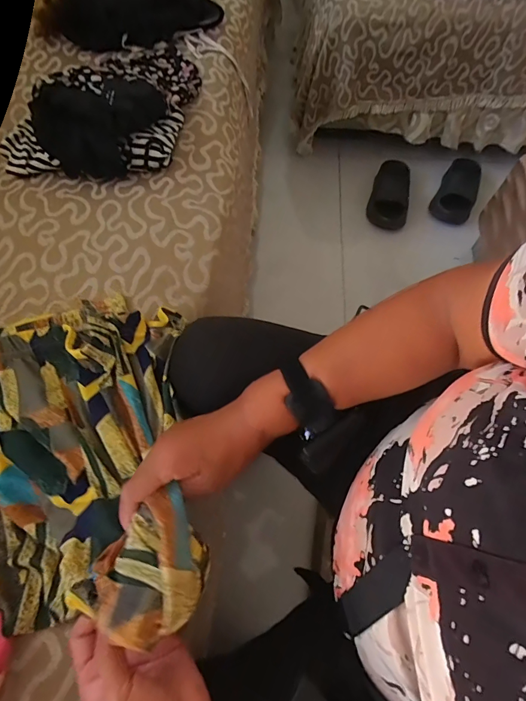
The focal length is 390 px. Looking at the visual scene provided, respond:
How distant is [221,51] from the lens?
28.85 inches

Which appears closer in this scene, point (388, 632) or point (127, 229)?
point (388, 632)

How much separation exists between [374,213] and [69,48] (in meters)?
0.754

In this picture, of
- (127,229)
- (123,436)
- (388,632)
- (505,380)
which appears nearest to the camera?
(505,380)

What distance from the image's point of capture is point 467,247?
1174 mm

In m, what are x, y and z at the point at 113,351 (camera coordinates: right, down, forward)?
(-0.169, 0.002, 0.439)

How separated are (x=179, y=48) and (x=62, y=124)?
314 millimetres

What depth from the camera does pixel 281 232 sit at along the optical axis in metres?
1.374

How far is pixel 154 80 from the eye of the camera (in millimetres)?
647

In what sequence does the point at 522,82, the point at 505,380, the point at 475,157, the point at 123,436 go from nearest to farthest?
1. the point at 505,380
2. the point at 123,436
3. the point at 522,82
4. the point at 475,157

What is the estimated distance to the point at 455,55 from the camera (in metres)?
0.850

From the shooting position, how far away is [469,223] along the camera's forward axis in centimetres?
116.5

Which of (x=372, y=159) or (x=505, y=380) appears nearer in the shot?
(x=505, y=380)

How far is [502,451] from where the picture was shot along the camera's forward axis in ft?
0.738

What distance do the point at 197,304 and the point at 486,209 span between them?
708 mm

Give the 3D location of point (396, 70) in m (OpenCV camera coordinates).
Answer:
(0.310, -0.650, 0.899)

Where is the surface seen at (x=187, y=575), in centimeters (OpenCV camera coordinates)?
(-5.8, 17.3, 29.9)

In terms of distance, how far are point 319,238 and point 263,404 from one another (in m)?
1.131

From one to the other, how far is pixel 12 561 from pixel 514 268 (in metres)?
0.493

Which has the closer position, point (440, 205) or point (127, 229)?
point (127, 229)

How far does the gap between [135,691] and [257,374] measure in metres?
0.292

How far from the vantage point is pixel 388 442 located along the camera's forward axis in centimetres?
37.4

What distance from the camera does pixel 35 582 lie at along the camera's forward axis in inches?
14.54
